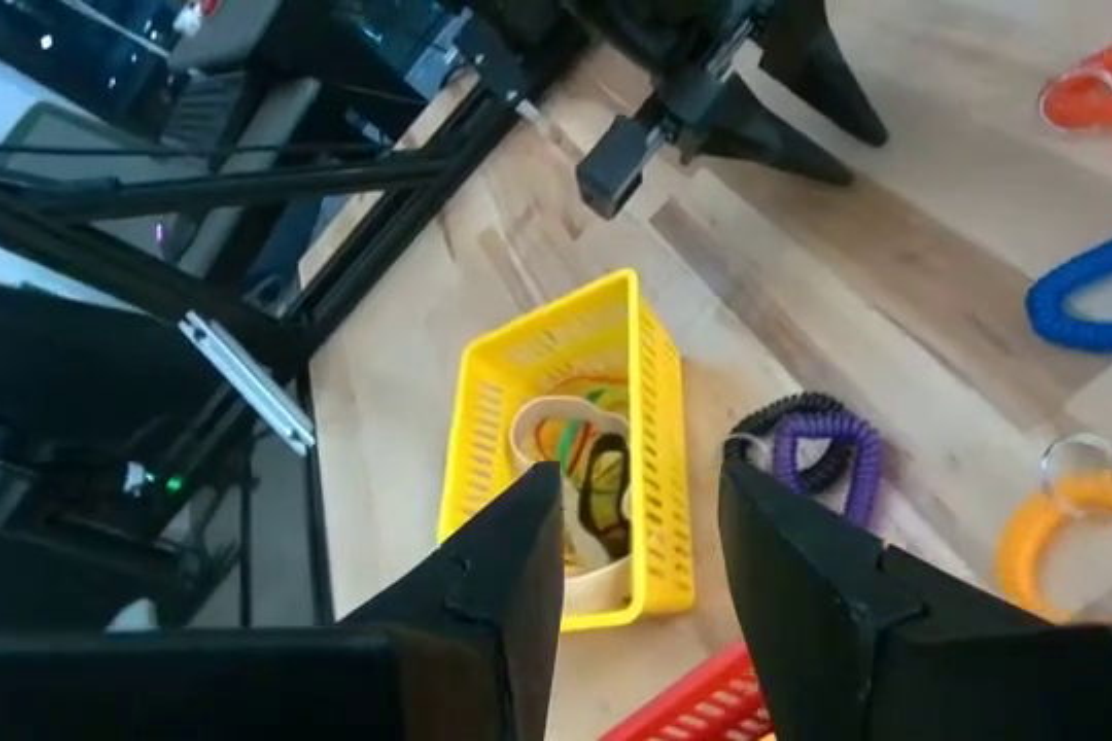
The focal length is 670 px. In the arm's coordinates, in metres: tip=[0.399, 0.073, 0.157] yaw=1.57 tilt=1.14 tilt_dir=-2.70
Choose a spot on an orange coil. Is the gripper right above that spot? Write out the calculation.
Orange coil: at (1086, 101)
Going straight down, the gripper lands at: (978, 648)
Gap right in the image: about 0.098 m
Gap up in the image: about 0.181 m
Image right, in the arm's axes = (cos(yaw), sin(yaw)) = (cos(1.57), sin(1.57)) = (0.001, 1.000)
Image up, in the arm's axes = (-sin(yaw), cos(yaw)) = (-1.000, 0.001)
Move = gap right * image right + gap up * image up = 0.098 * (0.001, 1.000) + 0.181 * (-1.000, 0.001) = (-0.181, 0.098) m
Target = tip + move = (0.399, 0.073) + (-0.181, 0.098) = (0.218, 0.171) m
Distance to move = sqrt((-0.181)^2 + 0.098^2) = 0.206 m
Lined up (within 0.02 m)? 0.206 >= 0.02, so no
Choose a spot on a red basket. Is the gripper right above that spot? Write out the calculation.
Red basket: at (707, 709)
Going straight down, the gripper lands at: (978, 648)
Gap right in the image: about -0.071 m
Gap up in the image: about -0.015 m
Image right, in the arm's axes = (cos(yaw), sin(yaw)) = (cos(1.57), sin(1.57)) = (0.001, 1.000)
Image up, in the arm's axes = (-sin(yaw), cos(yaw)) = (-1.000, 0.001)
Move = gap right * image right + gap up * image up = -0.071 * (0.001, 1.000) + (-0.015) * (-1.000, 0.001) = (0.015, -0.071) m
Target = tip + move = (0.399, 0.073) + (0.015, -0.071) = (0.414, 0.002) m
Distance to move = sqrt(0.015^2 + (-0.071)^2) = 0.073 m
Lined up (within 0.02 m)? 0.073 >= 0.02, so no
